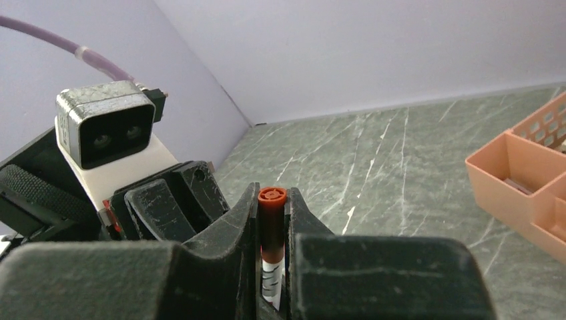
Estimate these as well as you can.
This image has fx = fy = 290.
nearest pick (the surface at (233, 150), the surface at (269, 277))	The surface at (269, 277).
distance between the red cap at (271, 221) and the surface at (397, 139)	0.51 m.
dist the surface at (269, 277) to the surface at (546, 201)	0.32 m.
farther object (the red cap at (271, 221) | the surface at (514, 58))	The surface at (514, 58).
